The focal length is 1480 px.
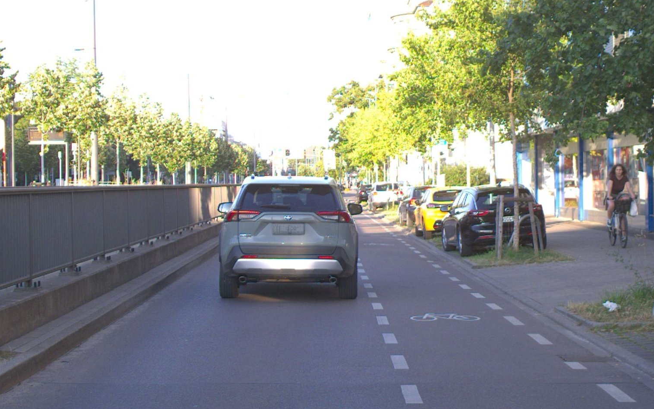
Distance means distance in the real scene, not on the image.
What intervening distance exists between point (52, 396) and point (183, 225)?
17.1 meters

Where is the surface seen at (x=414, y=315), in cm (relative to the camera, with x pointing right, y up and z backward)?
(106, -134, -1799)

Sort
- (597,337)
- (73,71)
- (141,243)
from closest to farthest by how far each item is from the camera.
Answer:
(597,337) < (141,243) < (73,71)

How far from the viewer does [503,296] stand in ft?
70.3

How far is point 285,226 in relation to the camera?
18.7m

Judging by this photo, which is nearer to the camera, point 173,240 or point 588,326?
point 588,326

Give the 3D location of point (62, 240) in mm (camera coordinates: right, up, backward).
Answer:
(-2844, -387, -15956)

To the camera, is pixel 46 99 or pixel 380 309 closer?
pixel 380 309

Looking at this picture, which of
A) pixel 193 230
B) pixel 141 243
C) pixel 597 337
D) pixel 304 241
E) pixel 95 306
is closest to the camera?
pixel 597 337

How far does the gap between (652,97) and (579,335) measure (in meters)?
2.61

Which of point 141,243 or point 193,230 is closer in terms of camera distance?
point 141,243

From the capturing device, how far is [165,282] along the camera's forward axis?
2130cm

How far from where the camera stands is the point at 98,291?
1703cm

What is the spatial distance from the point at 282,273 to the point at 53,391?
7.57 meters

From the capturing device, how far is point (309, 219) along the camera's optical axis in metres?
18.8

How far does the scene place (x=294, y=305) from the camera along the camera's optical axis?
19.3 meters

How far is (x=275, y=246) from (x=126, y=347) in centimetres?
463

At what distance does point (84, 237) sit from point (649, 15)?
22.4ft

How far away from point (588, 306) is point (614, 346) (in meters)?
3.40

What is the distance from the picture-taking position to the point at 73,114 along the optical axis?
52.0m

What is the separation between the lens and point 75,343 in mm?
13429

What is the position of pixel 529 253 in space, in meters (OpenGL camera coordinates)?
(3.92, -0.94, -28.61)

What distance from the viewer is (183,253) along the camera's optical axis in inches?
1043
